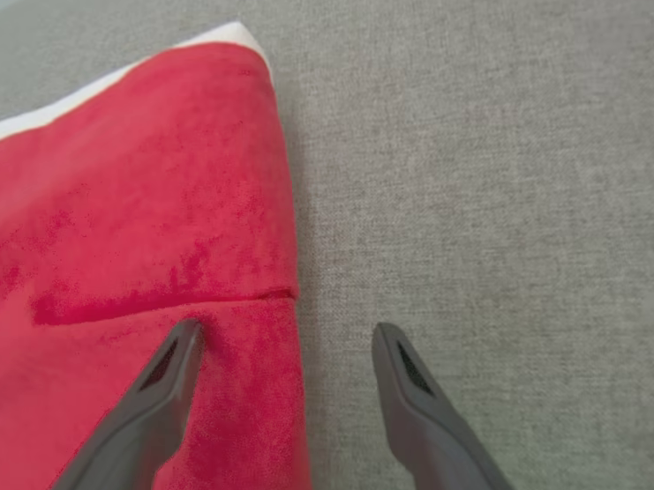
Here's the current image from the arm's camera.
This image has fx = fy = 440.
| camera range to the spot at pixel (628, 426) | 10.7 cm |
| estimated depth of the spot at pixel (394, 95) | 15.9 cm |
| camera-to-spot at pixel (619, 442) distance | 10.6 cm |
| measured depth of the spot at pixel (142, 10) | 21.6 cm |
| distance from the spot at pixel (142, 10) to the spot at pixel (619, 442) | 25.8 cm |
| the spot at pixel (628, 426) to the spot at pixel (424, 84) straight line | 11.8 cm |
| lens-to-spot at pixel (361, 163) distance | 15.2 cm |
| the spot at pixel (387, 85) camera depth | 16.2 cm |
